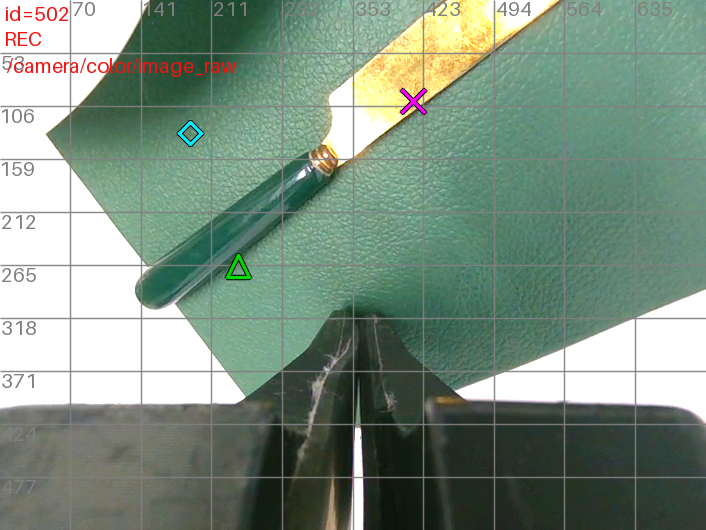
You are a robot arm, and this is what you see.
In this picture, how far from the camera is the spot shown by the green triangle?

About 15.9 cm from the camera.

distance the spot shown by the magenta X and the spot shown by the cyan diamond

About 6.8 cm apart.

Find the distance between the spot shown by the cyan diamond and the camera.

I'd say 14.4 cm.

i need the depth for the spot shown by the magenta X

It's 12.1 cm away.

